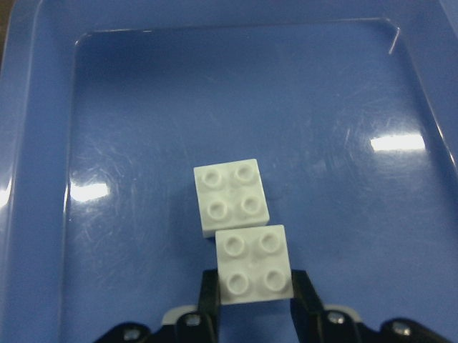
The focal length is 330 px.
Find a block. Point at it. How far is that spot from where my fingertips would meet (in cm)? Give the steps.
Where the fingertips would meet: pixel (255, 293), depth ~ 16.0 cm
Block: pixel (253, 260), depth ~ 14.4 cm
Ahead = object depth - fingertip depth = 14.4 - 16.0 = -1.6 cm
Right of the fingertips ~ -0.2 cm
Down from the fingertips ~ -2.0 cm
Total distance = sqrt(ahead**2 + right**2 + down**2) = sqrt((-1.6)**2 + (-0.2)**2 + (-2.0)**2) = 2.6 cm
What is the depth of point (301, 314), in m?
0.131
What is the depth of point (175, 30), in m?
0.217
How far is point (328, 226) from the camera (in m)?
0.173
